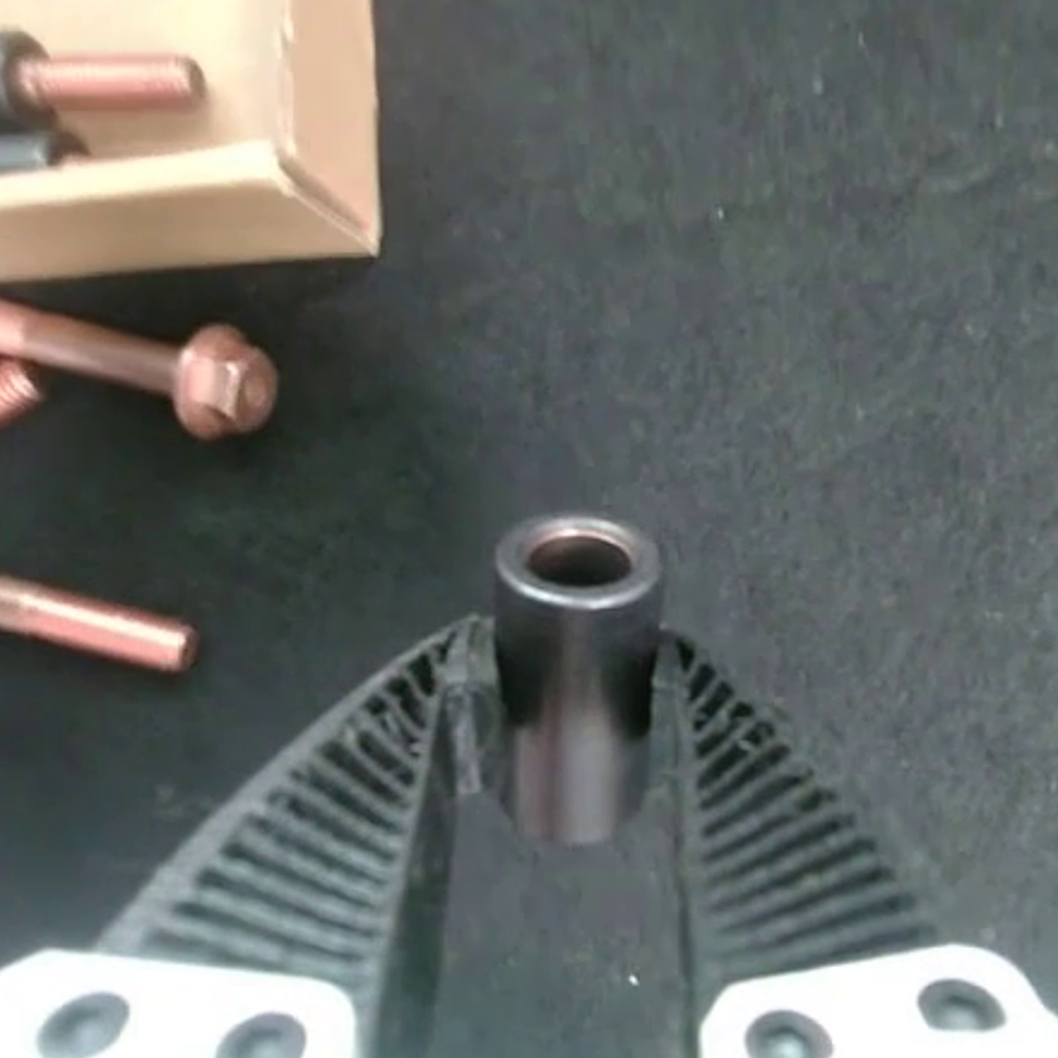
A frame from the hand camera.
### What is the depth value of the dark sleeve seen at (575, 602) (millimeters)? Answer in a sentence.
The estimated depth of the dark sleeve seen at (575, 602) from the camera is 118 millimeters.

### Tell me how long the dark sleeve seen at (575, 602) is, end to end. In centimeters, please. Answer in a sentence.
Lengthwise, the dark sleeve seen at (575, 602) comes in at around 4 centimeters.

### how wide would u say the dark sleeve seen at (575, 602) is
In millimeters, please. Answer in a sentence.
The dark sleeve seen at (575, 602) measures 17 millimeters across.

